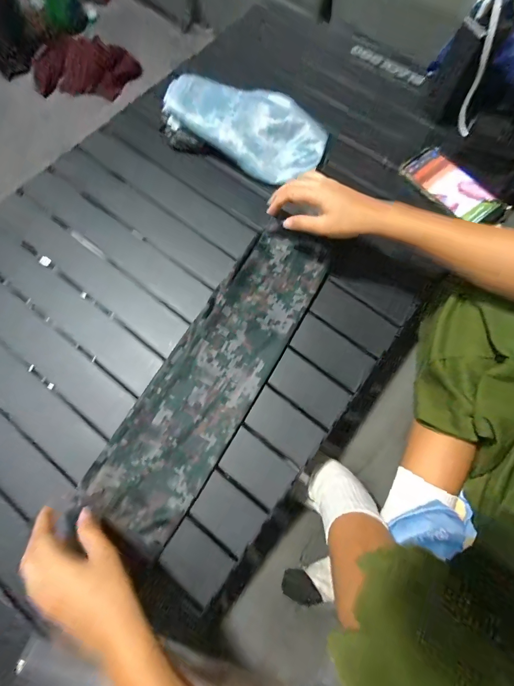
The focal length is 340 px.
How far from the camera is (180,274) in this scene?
0.48 m

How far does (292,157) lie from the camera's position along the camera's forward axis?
0.54 m

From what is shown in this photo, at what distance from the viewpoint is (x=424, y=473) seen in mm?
429

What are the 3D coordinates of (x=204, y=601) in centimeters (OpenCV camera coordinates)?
(-5.4, 27.0, 35.0)

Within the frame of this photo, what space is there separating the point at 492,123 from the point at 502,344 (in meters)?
0.43

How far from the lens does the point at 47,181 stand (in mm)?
531

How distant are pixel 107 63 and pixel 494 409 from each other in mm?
1672

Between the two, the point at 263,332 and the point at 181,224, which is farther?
the point at 181,224

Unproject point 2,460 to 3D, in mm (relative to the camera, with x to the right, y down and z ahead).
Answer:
(-306, 141, 404)

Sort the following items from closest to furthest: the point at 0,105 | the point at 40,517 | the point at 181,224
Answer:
1. the point at 40,517
2. the point at 181,224
3. the point at 0,105

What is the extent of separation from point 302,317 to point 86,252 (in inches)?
12.99

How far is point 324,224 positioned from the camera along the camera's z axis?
1.322 ft

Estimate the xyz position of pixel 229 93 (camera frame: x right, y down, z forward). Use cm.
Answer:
(-4.3, -38.9, 52.4)

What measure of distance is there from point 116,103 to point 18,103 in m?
0.35

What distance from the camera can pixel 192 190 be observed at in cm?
54.0

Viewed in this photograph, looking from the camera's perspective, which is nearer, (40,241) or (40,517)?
(40,517)

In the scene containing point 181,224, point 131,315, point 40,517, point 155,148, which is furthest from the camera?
point 155,148

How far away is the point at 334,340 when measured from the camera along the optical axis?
1.490 ft

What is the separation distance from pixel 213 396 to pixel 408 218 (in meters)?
0.31

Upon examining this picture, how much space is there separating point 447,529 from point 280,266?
1.242 ft

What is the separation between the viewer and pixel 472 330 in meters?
0.39

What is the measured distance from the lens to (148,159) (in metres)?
0.56

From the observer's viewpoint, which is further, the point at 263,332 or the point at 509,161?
the point at 509,161
